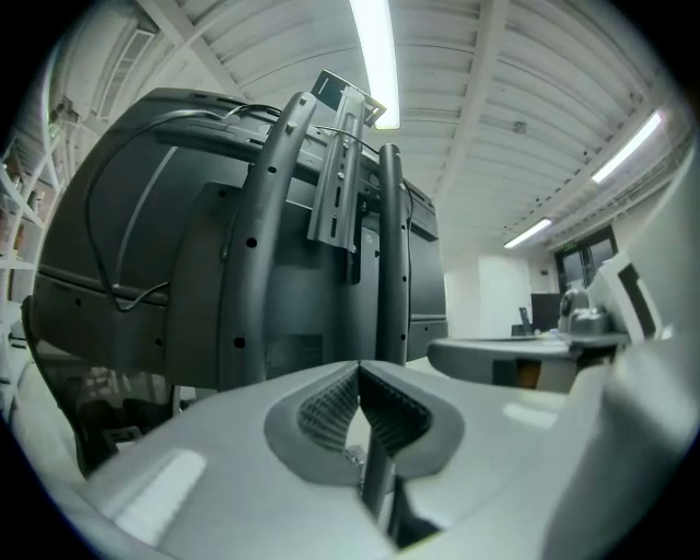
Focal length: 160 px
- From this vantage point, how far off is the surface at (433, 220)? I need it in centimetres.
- 45.2 cm
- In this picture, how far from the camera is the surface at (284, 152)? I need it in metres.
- 0.167 m
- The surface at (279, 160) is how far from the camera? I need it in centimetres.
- 16.3 cm
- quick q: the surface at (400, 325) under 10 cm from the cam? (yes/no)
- no
